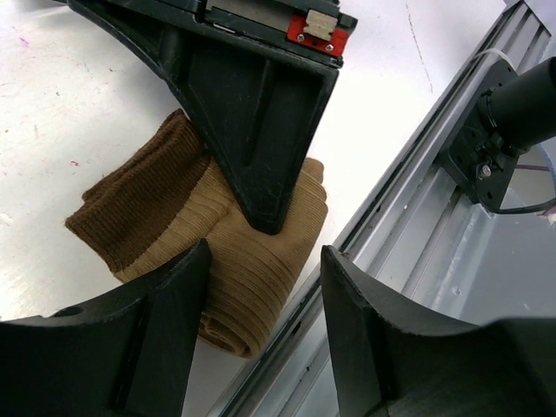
> ok so the spot at (28, 113) and the spot at (406, 312), which one is further away from the camera in this shot
Use a full sentence.
Between the spot at (28, 113) and the spot at (406, 312), the more distant from the lens is the spot at (28, 113).
> ok so the spot at (274, 380) and the spot at (254, 119), which one is further away from the camera in this shot
Use a full sentence.
Between the spot at (274, 380) and the spot at (254, 119), the more distant from the lens is the spot at (274, 380).
> ok so the spot at (136, 123) and the spot at (167, 69), which one is further away from the camera in this shot
Use a full sentence.
Between the spot at (136, 123) and the spot at (167, 69), the more distant from the lens is the spot at (136, 123).
> Looking at this photo, what's the depth of the spot at (182, 201)? Tell me briefly.
The spot at (182, 201) sits 154 mm from the camera.
